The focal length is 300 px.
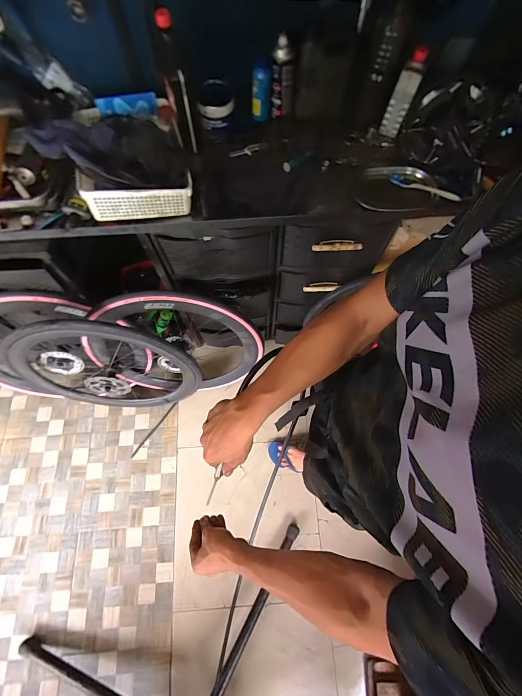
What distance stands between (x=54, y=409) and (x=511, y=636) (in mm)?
1687

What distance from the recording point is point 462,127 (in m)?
0.74

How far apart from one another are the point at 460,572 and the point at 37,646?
5.309 feet

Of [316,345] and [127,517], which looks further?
[127,517]

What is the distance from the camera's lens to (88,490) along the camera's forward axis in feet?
4.29

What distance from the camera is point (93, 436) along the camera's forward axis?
4.549ft

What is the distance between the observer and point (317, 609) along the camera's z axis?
1.200ft

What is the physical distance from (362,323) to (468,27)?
2.812ft

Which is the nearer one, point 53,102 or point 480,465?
point 480,465

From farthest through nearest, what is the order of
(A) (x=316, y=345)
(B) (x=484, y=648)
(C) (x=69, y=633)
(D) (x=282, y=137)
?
(C) (x=69, y=633), (D) (x=282, y=137), (A) (x=316, y=345), (B) (x=484, y=648)

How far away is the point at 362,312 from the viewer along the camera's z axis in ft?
1.32

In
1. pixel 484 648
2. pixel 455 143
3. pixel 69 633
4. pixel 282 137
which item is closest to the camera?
pixel 484 648

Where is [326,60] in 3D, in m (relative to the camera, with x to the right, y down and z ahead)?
(0.166, -0.726, 0.764)

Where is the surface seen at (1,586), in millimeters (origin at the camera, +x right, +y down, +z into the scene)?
(-1009, 928, 1175)

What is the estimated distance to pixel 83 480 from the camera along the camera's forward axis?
1324 millimetres

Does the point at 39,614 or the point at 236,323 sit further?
the point at 39,614

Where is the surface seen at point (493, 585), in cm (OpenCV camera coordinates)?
(14.5, 14.8, 18.8)

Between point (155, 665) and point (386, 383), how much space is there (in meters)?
1.42

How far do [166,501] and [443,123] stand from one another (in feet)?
5.20

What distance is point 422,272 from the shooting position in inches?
12.56

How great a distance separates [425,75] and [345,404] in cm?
82.8

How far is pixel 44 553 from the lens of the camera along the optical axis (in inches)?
47.82

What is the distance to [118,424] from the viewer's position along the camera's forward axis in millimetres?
1410
